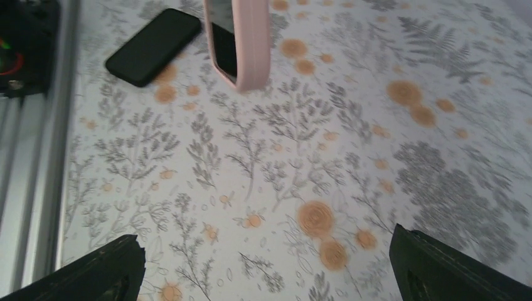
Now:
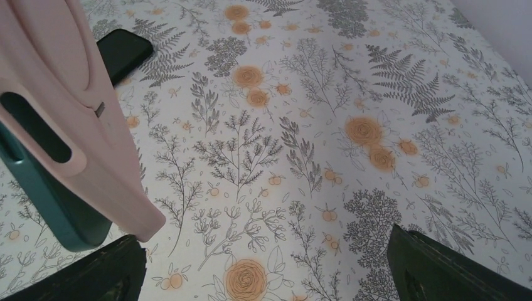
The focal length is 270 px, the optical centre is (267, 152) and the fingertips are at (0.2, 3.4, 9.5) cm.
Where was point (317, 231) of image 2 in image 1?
[372, 176]
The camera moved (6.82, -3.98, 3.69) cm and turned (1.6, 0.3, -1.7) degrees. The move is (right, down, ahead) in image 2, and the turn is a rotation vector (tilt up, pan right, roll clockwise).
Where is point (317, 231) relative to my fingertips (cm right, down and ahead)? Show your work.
In image 1: (372, 176)
Lens distortion: small
Without the rotation = (372, 176) rotated by (-1.6, -0.3, 1.7) degrees = (370, 187)
Shift in x = 370 - 317 = 53 px
Pixels from centre = 370 - 267 = 103 px
Depth = (focal length × move right - pixels from centre × move ahead) / shift = (270 × 6.82 - 103 × 3.69) / 53 = (1841.4 - 380.07) / 53 = 1461.33 / 53 = 27.6 cm
Right of the camera = (x - centre x) × depth / focal length = (317 - 267) × 27.6 / 270 = 5.1 cm
Down from the camera = (y - centre y) × depth / focal length = (231 - 152) × 27.6 / 270 = 8.1 cm
From the fingertips = (right, down, depth) - fingertips = (5.1, 8.1, 27.6) - (0.2, 3.4, 9.5) = (4.9, 4.7, 18.1) cm
Would closing now pinch that exact spot? no
